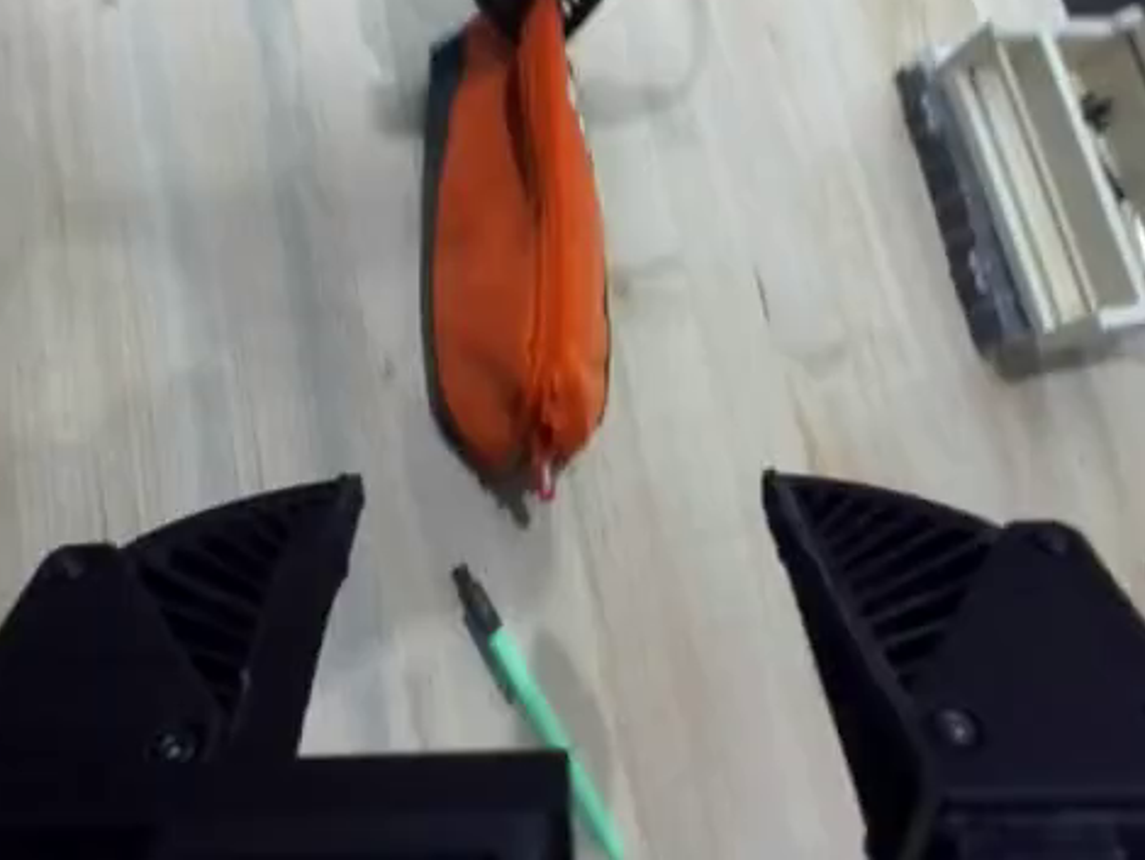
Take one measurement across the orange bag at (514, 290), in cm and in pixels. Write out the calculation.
Actual size ≈ 20.5 cm
Edge pixels: (504, 36), (523, 482)
Apparent size = √((523 − 504)² + (482 − 36)²) = 446 px
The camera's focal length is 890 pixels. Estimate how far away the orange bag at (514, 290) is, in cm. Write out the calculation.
Distance from the camera = focal length × actual size / apparent size = 890 × 20.5 / 446 = 40.9 cm
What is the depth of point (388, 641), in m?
0.388
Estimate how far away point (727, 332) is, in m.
0.483
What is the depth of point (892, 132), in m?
0.559
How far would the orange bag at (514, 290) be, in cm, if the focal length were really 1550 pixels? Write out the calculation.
Distance from the camera = focal length × actual size / apparent size = 1550 × 20.5 / 446 = 71.2 cm
